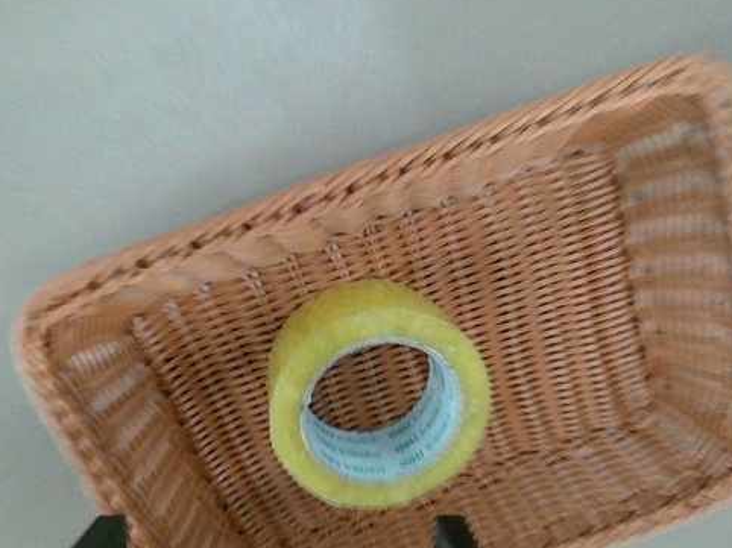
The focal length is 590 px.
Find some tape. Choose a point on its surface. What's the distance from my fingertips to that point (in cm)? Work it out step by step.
Where the fingertips would meet: at (282, 534), depth ≈ 16.4 cm
Tape: at (383, 468), depth ≈ 30.9 cm
Ahead = object depth − fingertip depth = 30.9 − 16.4 = 14.5 cm
Right of the fingertips ≈ 4.4 cm
Down from the fingertips ≈ 2.0 cm
Total distance = √(ahead² + right² + down²) = √(14.5² + 4.4² + 2.0²) = 15.3 cm
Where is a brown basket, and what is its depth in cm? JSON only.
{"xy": [582, 228], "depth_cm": 32.4}
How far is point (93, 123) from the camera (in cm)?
28.5
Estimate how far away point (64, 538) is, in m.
0.353
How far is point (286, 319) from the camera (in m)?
0.319
